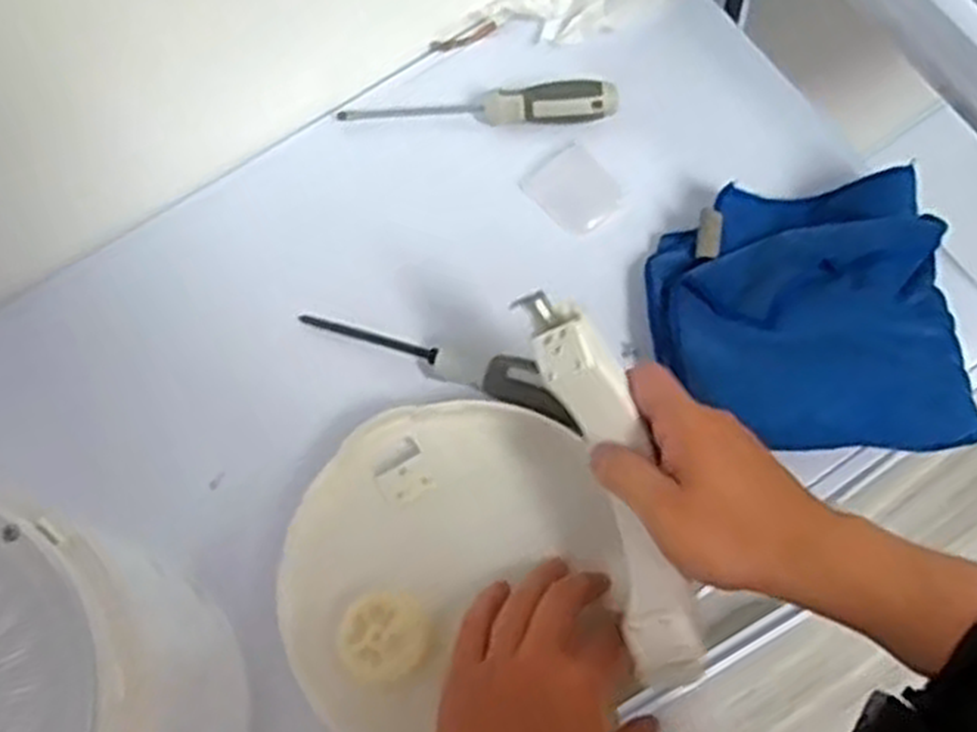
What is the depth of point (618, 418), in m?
0.472
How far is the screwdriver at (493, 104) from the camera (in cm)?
66.9
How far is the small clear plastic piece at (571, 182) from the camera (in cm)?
66.3
